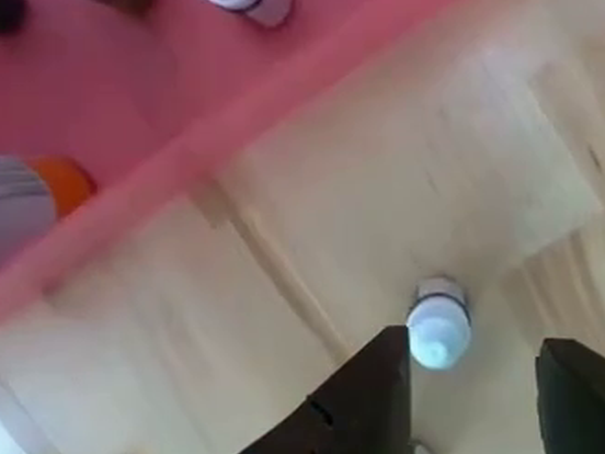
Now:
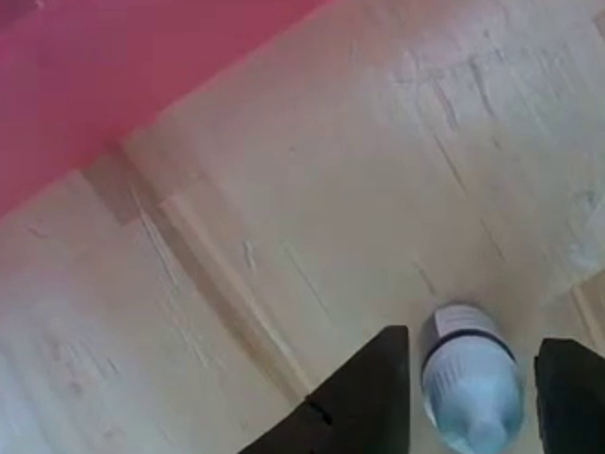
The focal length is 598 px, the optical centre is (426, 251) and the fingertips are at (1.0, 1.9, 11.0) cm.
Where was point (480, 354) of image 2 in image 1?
[445, 307]
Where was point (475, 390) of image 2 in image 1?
[438, 325]
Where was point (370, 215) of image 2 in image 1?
[375, 217]
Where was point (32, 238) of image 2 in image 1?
[154, 237]
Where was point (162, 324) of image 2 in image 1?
[239, 293]
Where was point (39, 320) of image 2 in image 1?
[160, 292]
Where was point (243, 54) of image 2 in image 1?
[292, 111]
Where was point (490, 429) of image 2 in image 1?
[445, 348]
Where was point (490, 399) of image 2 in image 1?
[447, 330]
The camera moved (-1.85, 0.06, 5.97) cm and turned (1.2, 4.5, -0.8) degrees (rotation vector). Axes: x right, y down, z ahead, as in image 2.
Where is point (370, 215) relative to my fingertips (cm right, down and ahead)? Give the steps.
Match in image 1: (375, 217)
Lens distortion: small
Without the rotation = (375, 217) rotated by (-1.2, -4.5, 0.8) degrees = (328, 228)
Disparity in x = 328 - 370 = -42 px
Pixels from centre = 328 - 426 = -98 px
Depth = (focal length * move right - pixels from centre * move ahead) / disparity = (598 * (-1.85) - (-98) * 5.97) / (-42) = (-1106.3 - (-585.06)) / (-42) = -521.24 / (-42) = 12.4 cm
Right of the camera = (x - centre x) * depth / focal length = (370 - 426) * 12.4 / 598 = -1.2 cm
Down from the camera = (y - centre y) * depth / focal length = (215 - 251) * 12.4 / 598 = -0.7 cm
Offset = (right, down, depth) - fingertips = (-1.2, -0.7, 12.4) - (1.0, 1.9, 11.0) = (-2.2, -2.6, 1.4) cm
If I closed now, would that point be between the fingertips? no
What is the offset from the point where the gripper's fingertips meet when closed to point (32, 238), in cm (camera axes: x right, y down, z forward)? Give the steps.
Match in image 1: (154, 237)
Lens distortion: small
Without the rotation = (154, 237) rotated by (-1.2, -4.5, 0.8) degrees = (95, 245)
Disparity in x = 95 - 32 = 63 px
Pixels from centre = 95 - 426 = -331 px
Depth = (focal length * move right - pixels from centre * move ahead) / disparity = (598 * (-1.85) - (-331) * 5.97) / 63 = (-1106.3 - (-1976.07)) / 63 = 869.77 / 63 = 13.8 cm
Right of the camera = (x - centre x) * depth / focal length = (32 - 426) * 13.8 / 598 = -9.1 cm
Down from the camera = (y - centre y) * depth / focal length = (238 - 251) * 13.8 / 598 = -0.3 cm
Offset = (right, down, depth) - fingertips = (-9.1, -0.3, 13.8) - (1.0, 1.9, 11.0) = (-10.1, -2.2, 2.8) cm
If I closed now, would that point be between the fingertips? no
